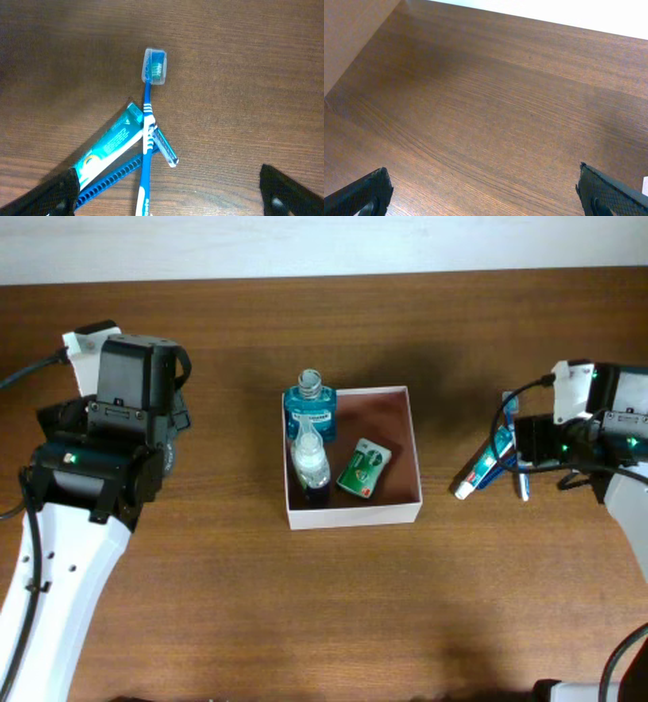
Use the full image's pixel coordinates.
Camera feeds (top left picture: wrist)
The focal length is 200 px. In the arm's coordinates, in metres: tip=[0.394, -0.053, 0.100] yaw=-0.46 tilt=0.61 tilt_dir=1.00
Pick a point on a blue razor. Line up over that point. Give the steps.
Blue razor: at (165, 147)
Spot straight below the gripper: (154, 159)
Offset right in the image ≈ 0.010 m
Offset up in the image ≈ 0.013 m
Image right, in the arm's axes = (cos(yaw), sin(yaw)) = (cos(-0.46), sin(-0.46)) = (0.896, -0.444)
Image up, in the arm's axes = (-sin(yaw), cos(yaw)) = (0.444, 0.896)
Move = offset right * image right + offset up * image up = 0.010 * (0.896, -0.444) + 0.013 * (0.444, 0.896) = (0.015, 0.007) m
New position = tip + move = (0.394, -0.053) + (0.015, 0.007) = (0.409, -0.046) m
Distance to move = sqrt(0.015^2 + 0.007^2) = 0.017 m
Lined up to begin with (within 0.02 m)? 0.017 < 0.02, so yes
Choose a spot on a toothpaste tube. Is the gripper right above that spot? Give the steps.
Toothpaste tube: at (111, 146)
Spot straight below the gripper: (154, 159)
Offset right in the image ≈ -0.042 m
Offset up in the image ≈ 0.014 m
Image right, in the arm's axes = (cos(yaw), sin(yaw)) = (cos(-0.46), sin(-0.46)) = (0.896, -0.444)
Image up, in the arm's axes = (-sin(yaw), cos(yaw)) = (0.444, 0.896)
Move = offset right * image right + offset up * image up = -0.042 * (0.896, -0.444) + 0.014 * (0.444, 0.896) = (-0.031, 0.031) m
New position = tip + move = (0.394, -0.053) + (-0.031, 0.031) = (0.363, -0.022) m
Distance to move = sqrt((-0.031)^2 + 0.031^2) = 0.044 m
Lined up (within 0.02 m)? 0.044 >= 0.02, so no
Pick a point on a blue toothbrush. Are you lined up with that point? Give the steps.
Blue toothbrush: at (146, 120)
Spot straight below the gripper: (154, 159)
Offset right in the image ≈ -0.008 m
Offset up in the image ≈ 0.039 m
Image right, in the arm's axes = (cos(yaw), sin(yaw)) = (cos(-0.46), sin(-0.46)) = (0.896, -0.444)
Image up, in the arm's axes = (-sin(yaw), cos(yaw)) = (0.444, 0.896)
Move = offset right * image right + offset up * image up = -0.008 * (0.896, -0.444) + 0.039 * (0.444, 0.896) = (0.010, 0.038) m
New position = tip + move = (0.394, -0.053) + (0.010, 0.038) = (0.404, -0.015) m
Distance to move = sqrt(0.010^2 + 0.038^2) = 0.039 m
Lined up (within 0.02 m)? 0.039 >= 0.02, so no
